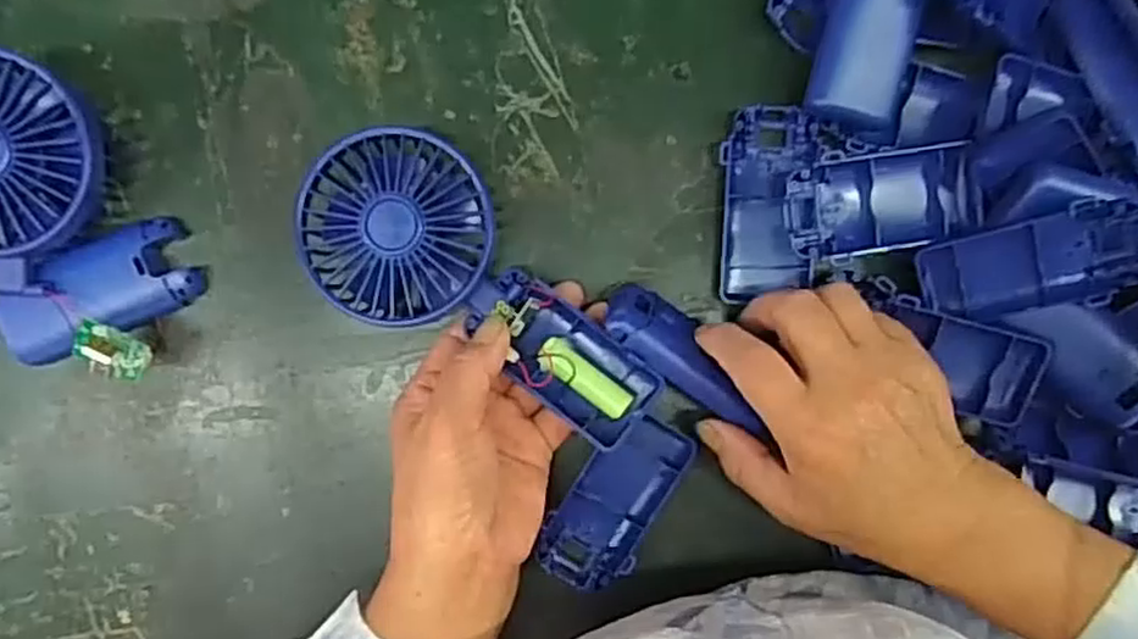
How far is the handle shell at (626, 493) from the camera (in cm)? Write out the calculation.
Opposite edges: (658, 420), (568, 583)
Actual size: about 9.6 cm
Size in pixels = sqrt((658 - 568)^2 + (583 - 420)^2) = 186 px
Focal length: about 850 px
Depth = focal length * actual size / size in pixels = 850 * 9.6 / 186 = 43.9 cm
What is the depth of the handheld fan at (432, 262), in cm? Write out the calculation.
Opposite edges: (323, 153), (613, 441)
Actual size: about 19.2 cm
Size in pixels = sqrt((613 - 323)^2 + (441 - 153)^2) = 409 px
Depth = focal length * actual size / size in pixels = 850 * 19.2 / 409 = 39.9 cm
